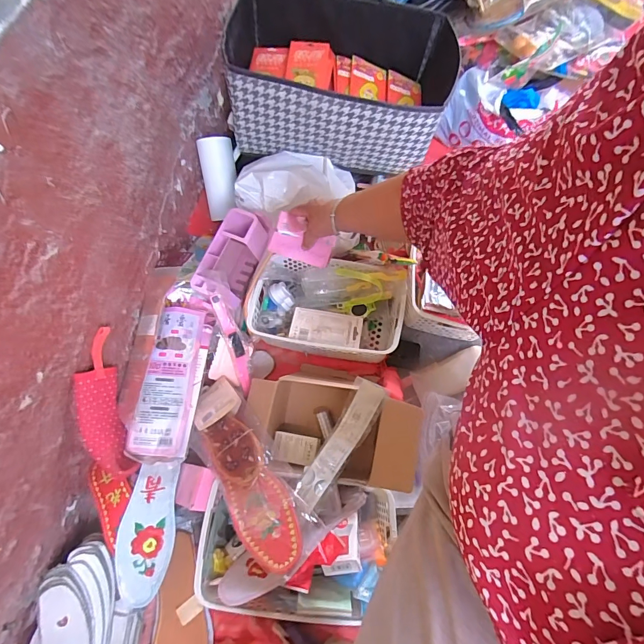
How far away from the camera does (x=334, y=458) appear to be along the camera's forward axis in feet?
1.994

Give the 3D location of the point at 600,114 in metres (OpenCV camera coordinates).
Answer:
(0.129, -0.096, 0.172)

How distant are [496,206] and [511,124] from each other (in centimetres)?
77.7

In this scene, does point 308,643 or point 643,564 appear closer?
point 643,564

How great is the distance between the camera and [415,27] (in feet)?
2.705

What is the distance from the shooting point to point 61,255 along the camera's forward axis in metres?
0.546

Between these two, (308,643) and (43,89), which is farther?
(308,643)

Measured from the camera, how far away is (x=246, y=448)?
0.609 meters

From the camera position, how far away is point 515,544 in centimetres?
18.2

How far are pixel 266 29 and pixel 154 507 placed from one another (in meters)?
1.002

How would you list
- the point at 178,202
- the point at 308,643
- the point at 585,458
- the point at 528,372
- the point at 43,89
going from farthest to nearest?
the point at 178,202
the point at 308,643
the point at 43,89
the point at 528,372
the point at 585,458

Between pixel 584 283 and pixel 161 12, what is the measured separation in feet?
2.899

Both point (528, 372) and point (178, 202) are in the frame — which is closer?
point (528, 372)

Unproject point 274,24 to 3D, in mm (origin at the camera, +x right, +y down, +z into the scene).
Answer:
(-105, -661, 845)

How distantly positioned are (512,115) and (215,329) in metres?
0.846

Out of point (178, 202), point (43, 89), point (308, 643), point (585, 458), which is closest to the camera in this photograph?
point (585, 458)

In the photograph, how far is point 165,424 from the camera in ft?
2.193

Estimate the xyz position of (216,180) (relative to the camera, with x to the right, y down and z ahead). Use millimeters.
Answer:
(-261, -351, 939)

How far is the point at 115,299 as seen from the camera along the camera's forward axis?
67.4 centimetres

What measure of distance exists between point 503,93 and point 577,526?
1032 mm

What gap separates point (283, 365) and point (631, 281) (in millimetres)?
668

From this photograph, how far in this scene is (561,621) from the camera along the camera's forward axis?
0.162 m

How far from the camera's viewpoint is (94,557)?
0.596 m
